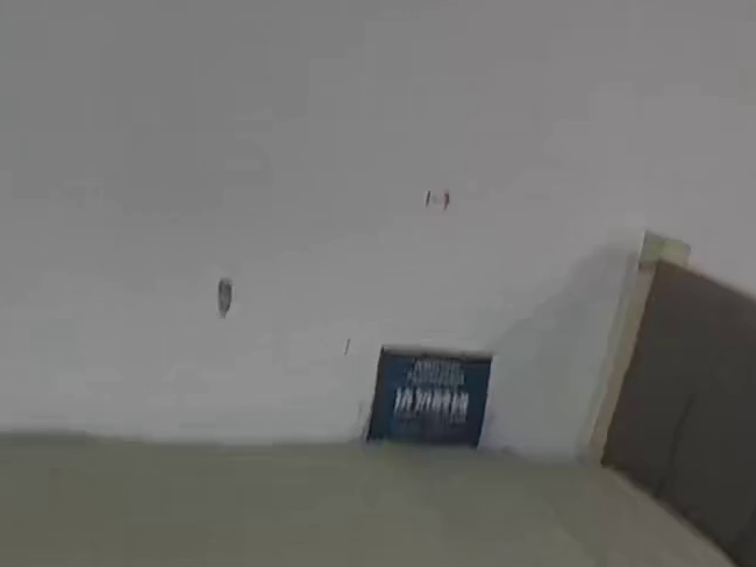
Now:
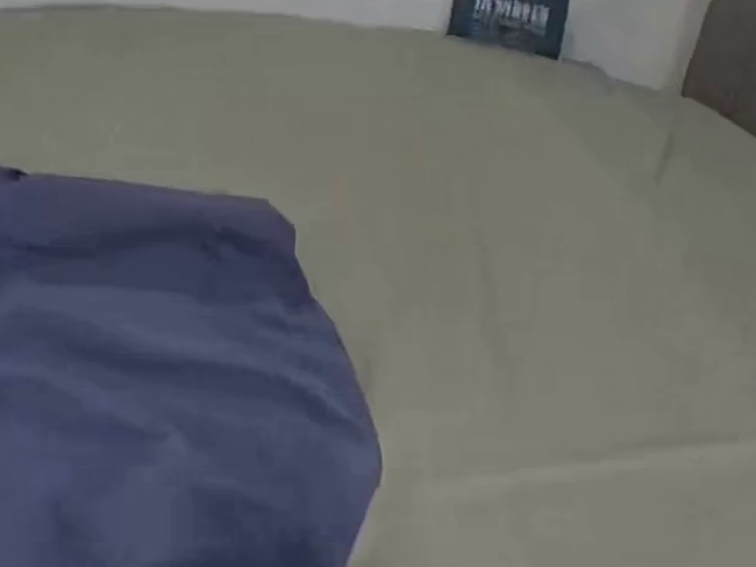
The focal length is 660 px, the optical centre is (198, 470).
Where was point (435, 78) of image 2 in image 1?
[355, 551]
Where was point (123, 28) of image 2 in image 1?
[49, 488]
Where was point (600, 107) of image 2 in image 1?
[520, 542]
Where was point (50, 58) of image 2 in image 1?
out of view
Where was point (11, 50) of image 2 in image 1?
out of view
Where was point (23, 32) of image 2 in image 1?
out of view
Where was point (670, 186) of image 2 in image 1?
out of view
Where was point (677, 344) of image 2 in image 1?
out of view
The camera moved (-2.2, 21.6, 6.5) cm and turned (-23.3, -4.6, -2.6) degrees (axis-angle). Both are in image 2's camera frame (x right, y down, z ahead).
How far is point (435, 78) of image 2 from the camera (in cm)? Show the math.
Same point in image 1: (355, 551)
Lens distortion: too large to triangulate
Depth by eye ≈ 55.5 cm
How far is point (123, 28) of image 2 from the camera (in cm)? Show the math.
Same point in image 1: (49, 488)
Lens distortion: too large to triangulate
Depth by eye ≈ 64.1 cm
